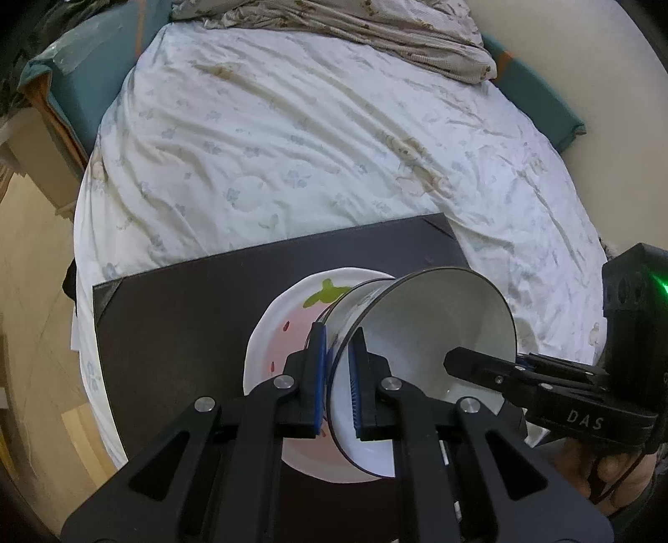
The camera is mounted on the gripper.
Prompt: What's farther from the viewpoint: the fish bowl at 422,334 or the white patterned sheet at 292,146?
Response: The white patterned sheet

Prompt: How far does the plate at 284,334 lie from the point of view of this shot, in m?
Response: 0.216 m

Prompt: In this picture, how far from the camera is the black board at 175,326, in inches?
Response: 8.5 in

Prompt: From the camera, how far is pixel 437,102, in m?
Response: 0.509 m

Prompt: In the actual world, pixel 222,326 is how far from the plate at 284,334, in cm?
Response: 6.9 cm

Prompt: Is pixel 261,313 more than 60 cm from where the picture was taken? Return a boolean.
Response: False

